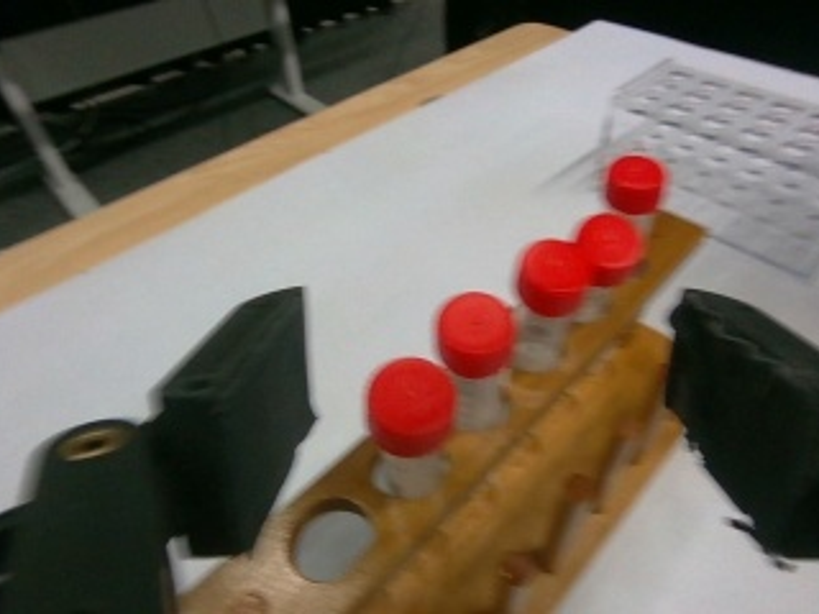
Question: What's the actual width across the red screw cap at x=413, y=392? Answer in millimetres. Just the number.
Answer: 19

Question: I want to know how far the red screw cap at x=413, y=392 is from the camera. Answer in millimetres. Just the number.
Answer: 125

